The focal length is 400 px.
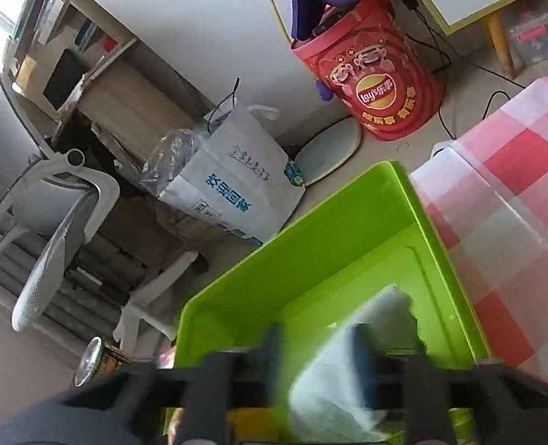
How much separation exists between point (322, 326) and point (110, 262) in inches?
59.50

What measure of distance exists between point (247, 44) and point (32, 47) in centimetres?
104.1

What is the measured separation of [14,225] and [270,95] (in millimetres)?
1097

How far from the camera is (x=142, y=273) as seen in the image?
1.71 metres

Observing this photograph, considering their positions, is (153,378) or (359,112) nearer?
(153,378)

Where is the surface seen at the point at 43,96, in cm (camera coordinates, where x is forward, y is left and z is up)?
(159.6, 110.6, 60.0)

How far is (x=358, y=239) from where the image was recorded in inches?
13.06

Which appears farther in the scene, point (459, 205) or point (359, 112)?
point (359, 112)

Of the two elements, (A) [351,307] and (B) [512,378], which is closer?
(B) [512,378]

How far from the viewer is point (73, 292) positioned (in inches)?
59.89

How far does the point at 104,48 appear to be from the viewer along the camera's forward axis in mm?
1246

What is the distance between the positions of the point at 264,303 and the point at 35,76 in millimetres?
1769

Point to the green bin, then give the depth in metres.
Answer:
(327, 243), 0.336 metres

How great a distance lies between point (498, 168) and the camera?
28.3cm

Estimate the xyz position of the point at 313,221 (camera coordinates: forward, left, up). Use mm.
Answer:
(324, -32, 1)

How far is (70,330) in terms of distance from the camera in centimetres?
147.4

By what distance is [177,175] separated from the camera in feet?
3.50

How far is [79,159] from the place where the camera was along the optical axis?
1.08m
